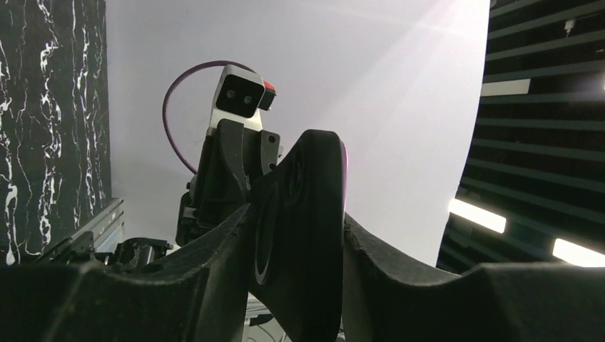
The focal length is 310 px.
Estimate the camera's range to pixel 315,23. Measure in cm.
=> ~75.1 centimetres
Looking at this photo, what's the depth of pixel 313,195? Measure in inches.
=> ~4.2 inches
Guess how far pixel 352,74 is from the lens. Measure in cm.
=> ~79.4 centimetres
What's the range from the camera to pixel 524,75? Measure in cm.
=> ~203.1 centimetres
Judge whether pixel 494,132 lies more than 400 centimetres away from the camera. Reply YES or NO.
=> NO
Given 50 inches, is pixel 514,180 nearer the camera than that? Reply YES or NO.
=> NO
